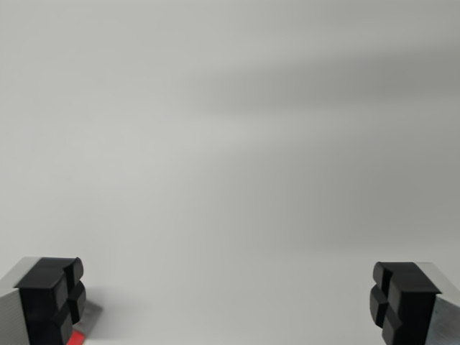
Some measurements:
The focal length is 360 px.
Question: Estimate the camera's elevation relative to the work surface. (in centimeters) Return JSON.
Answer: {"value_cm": 43.5}

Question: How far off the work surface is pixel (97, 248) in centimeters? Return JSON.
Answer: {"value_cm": 0.0}

